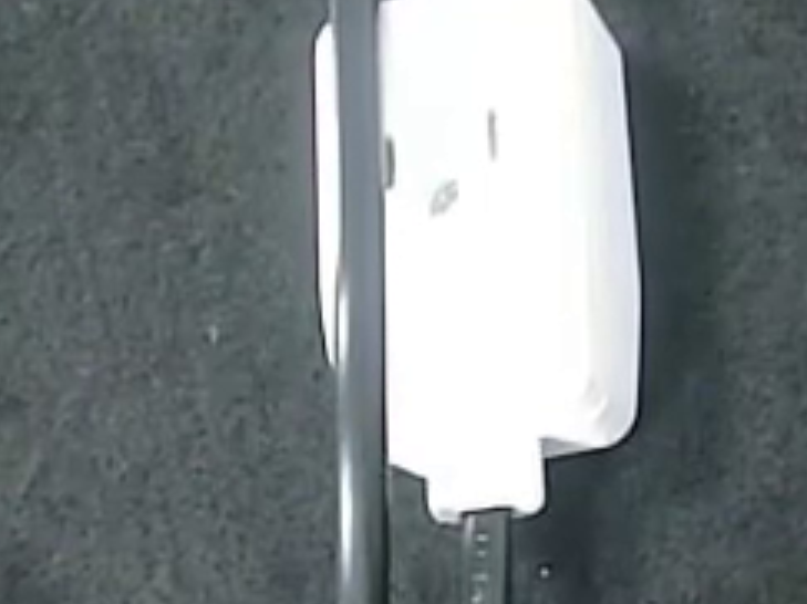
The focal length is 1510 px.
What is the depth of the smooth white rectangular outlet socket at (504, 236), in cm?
15.8
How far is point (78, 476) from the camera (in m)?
0.188
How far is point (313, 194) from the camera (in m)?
0.184
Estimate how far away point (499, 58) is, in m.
0.151
